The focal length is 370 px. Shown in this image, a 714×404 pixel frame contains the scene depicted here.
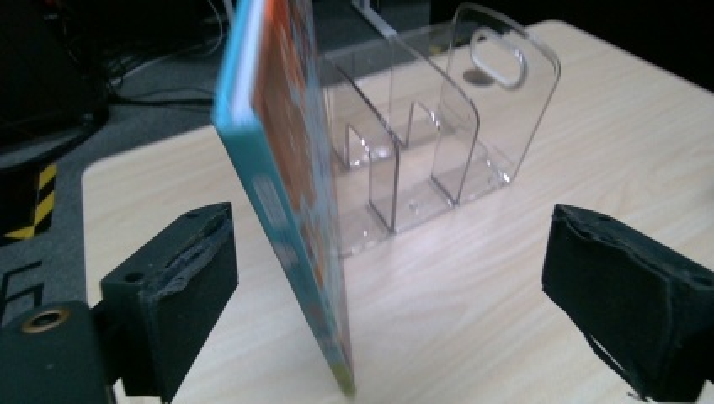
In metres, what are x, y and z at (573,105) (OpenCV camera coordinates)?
(0.299, -0.134, 0.502)

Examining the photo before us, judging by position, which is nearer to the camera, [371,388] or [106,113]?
[371,388]

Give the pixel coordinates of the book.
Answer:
(290, 209)

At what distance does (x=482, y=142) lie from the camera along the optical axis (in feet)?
1.418

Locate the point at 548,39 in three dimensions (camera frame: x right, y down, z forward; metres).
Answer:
(0.325, -0.277, 0.617)

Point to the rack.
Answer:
[438, 127]

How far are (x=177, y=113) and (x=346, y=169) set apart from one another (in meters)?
1.402

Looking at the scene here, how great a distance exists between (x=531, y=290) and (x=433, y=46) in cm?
27.7

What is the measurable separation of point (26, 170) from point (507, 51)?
1.695 m

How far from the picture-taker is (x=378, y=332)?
306mm

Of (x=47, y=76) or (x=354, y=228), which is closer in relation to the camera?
(x=354, y=228)

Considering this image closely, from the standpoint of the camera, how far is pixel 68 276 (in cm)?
106.1

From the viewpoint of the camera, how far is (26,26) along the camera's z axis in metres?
1.214

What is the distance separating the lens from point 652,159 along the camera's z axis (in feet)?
1.416

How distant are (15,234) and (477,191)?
4.756 feet

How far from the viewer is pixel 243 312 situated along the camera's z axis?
319mm

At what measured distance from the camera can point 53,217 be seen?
1.205 meters

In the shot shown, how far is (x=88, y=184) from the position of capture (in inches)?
16.80

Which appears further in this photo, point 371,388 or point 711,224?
point 711,224
